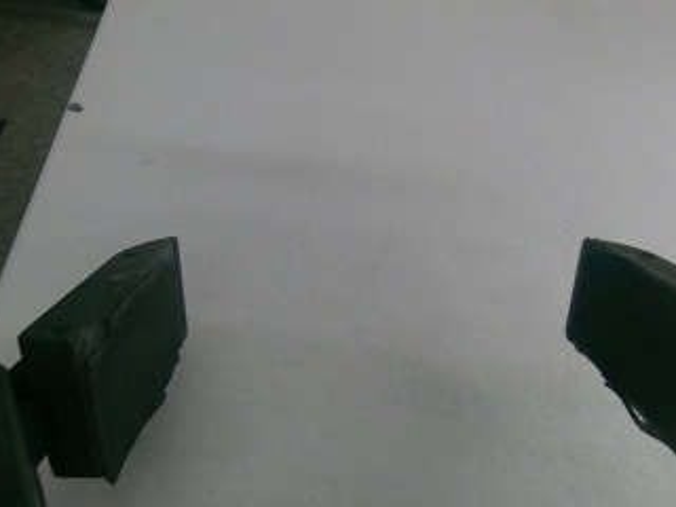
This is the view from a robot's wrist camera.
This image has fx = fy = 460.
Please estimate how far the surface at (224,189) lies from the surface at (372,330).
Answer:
around 5.9 centimetres
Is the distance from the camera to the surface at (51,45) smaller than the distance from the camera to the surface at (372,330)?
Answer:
no
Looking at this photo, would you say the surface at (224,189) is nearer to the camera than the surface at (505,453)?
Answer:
no
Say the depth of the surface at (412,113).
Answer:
around 16.8 centimetres
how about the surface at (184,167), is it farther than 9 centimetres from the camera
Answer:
yes
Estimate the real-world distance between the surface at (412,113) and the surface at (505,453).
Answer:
around 11.6 centimetres
